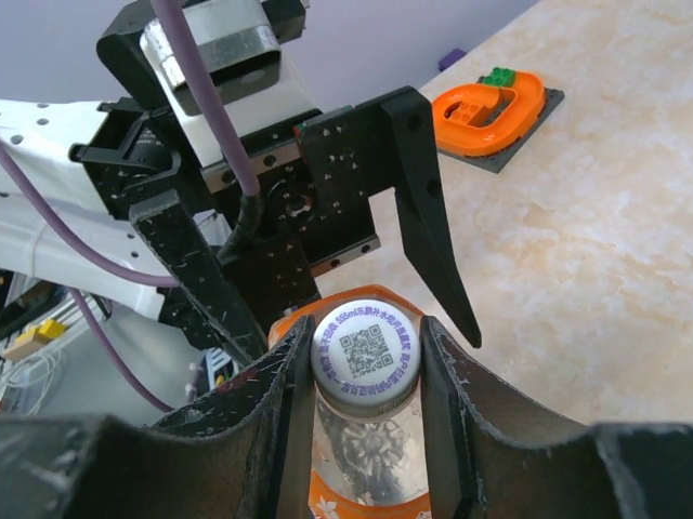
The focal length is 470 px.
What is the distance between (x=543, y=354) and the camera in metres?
0.38

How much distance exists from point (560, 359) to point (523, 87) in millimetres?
334

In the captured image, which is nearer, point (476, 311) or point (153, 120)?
point (153, 120)

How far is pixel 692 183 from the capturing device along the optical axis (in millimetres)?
389

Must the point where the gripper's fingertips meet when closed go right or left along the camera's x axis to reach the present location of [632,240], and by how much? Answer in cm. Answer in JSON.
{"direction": "right", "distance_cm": 24.3}

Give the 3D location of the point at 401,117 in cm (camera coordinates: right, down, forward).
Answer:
(2.4, -6.2, 20.4)

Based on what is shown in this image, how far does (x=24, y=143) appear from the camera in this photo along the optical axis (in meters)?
0.30

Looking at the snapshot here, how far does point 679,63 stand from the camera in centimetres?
46.7

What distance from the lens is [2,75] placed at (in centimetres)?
58.2

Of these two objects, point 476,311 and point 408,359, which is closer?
point 408,359

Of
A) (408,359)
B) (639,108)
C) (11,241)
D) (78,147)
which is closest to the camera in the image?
(408,359)

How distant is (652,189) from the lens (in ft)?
1.33

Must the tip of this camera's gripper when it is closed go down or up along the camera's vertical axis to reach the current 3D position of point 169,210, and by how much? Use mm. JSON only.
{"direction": "up", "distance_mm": 41}

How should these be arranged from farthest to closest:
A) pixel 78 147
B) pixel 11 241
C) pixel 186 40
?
pixel 11 241 > pixel 78 147 > pixel 186 40

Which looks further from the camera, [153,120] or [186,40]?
[153,120]

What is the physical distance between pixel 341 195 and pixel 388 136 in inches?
1.43

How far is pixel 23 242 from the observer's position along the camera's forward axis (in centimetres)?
37.8

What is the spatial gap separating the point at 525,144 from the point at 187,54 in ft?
1.49

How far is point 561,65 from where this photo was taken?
55.9cm

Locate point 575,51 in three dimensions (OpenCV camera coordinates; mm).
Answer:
(286, -261, 561)

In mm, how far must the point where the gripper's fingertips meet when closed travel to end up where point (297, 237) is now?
96

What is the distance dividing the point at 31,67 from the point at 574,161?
0.63 m

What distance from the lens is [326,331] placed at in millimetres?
126

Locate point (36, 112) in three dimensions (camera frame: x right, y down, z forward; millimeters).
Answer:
(-198, -94, 316)

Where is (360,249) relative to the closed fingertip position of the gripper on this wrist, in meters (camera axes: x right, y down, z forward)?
(-0.001, -0.027, 0.106)

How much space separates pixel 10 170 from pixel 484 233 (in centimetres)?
39.3

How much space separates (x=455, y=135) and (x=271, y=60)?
40.9 centimetres
